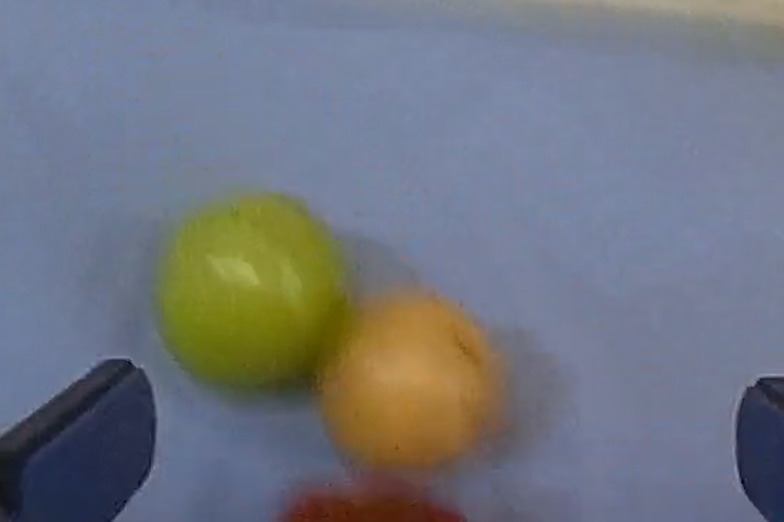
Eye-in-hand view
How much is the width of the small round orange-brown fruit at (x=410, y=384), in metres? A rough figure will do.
Around 0.04 metres across.
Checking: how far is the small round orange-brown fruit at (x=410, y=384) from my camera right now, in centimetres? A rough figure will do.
23 centimetres, roughly.
